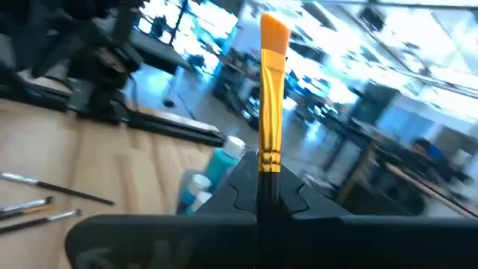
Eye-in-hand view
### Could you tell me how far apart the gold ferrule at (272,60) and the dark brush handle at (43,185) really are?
396 mm

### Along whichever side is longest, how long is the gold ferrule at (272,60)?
37 mm

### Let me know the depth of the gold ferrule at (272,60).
76 mm

